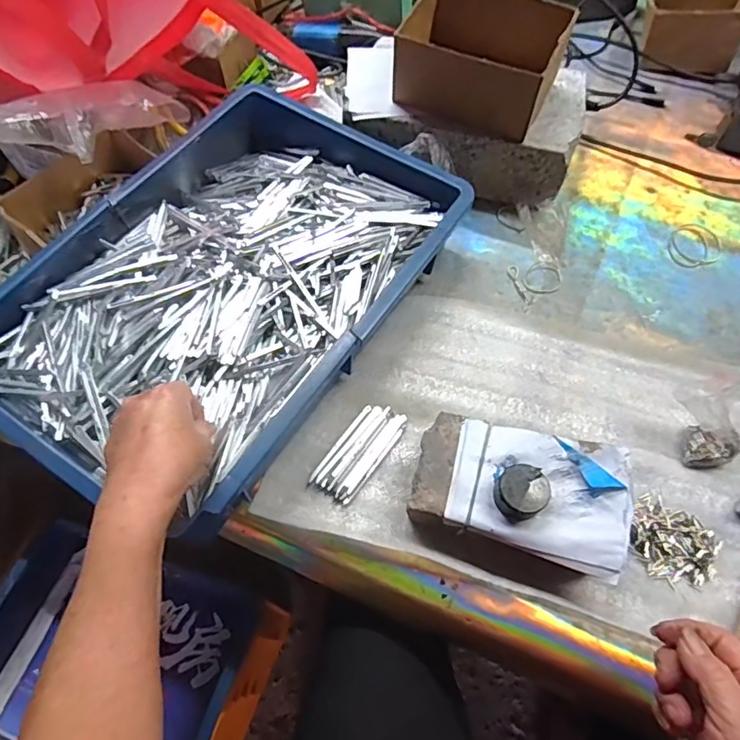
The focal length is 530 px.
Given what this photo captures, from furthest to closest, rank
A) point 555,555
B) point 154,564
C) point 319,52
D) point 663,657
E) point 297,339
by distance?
1. point 319,52
2. point 297,339
3. point 555,555
4. point 663,657
5. point 154,564

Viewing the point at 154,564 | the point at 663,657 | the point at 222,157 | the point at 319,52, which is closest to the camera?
the point at 154,564

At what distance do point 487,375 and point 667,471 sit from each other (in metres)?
0.175

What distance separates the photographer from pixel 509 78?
1.649 ft

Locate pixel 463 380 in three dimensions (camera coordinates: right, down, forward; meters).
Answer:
(0.087, 0.011, 0.495)

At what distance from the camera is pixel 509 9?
0.558 m

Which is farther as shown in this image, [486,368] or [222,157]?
[222,157]

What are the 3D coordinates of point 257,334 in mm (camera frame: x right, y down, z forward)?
(-103, -32, 488)

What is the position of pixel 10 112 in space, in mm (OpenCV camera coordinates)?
(-321, -228, 481)

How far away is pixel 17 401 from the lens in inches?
17.14

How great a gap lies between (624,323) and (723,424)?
139mm

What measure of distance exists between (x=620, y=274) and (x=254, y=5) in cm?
58.2

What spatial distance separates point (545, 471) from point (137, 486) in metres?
0.300

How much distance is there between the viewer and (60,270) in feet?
1.592

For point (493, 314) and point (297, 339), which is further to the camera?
point (493, 314)

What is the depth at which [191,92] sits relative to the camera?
626 mm

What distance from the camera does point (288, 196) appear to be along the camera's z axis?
1.808ft

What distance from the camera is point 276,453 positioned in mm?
464

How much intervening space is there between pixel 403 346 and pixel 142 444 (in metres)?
0.265

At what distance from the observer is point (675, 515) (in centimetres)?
44.1

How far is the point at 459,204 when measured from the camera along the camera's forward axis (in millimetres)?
523

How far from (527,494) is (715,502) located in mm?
187

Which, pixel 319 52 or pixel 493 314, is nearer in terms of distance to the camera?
pixel 493 314
